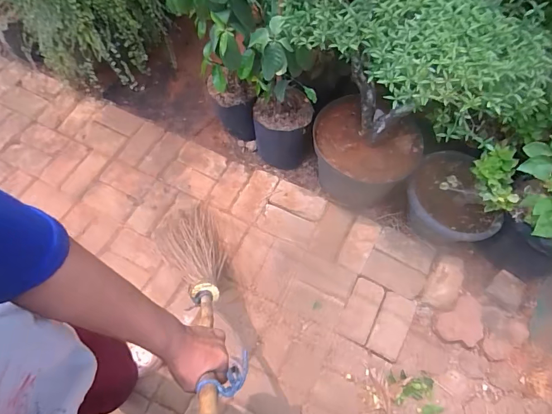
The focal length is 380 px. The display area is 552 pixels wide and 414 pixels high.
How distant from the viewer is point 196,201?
143.7cm

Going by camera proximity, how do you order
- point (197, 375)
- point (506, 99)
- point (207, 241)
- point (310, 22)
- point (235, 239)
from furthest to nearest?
point (235, 239) > point (207, 241) > point (310, 22) > point (506, 99) > point (197, 375)

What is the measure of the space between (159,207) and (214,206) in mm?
208

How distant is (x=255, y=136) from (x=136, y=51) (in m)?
0.57

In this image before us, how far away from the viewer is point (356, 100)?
1.30m

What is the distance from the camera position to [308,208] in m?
1.38

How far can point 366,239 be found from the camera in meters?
1.32

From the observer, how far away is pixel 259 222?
1.38 meters

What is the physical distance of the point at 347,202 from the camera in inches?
54.99

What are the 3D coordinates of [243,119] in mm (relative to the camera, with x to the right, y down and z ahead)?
(-131, -354, 1533)

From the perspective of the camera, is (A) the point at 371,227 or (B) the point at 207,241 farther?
(A) the point at 371,227

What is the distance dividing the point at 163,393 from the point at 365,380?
2.033 ft

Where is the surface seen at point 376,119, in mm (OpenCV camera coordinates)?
(320, -277, 1176)

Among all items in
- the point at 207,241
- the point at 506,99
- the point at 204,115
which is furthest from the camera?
the point at 204,115

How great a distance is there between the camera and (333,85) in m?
1.37

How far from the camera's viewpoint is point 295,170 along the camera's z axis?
4.915ft

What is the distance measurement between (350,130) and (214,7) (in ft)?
1.85

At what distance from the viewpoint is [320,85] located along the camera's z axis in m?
1.38

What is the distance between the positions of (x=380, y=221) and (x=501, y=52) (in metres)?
0.78

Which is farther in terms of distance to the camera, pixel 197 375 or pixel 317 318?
pixel 317 318

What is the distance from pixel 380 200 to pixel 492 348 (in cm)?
61.3

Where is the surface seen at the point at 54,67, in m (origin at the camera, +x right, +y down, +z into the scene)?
(-0.859, -0.544, 1.516)

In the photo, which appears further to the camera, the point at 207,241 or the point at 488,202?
the point at 207,241
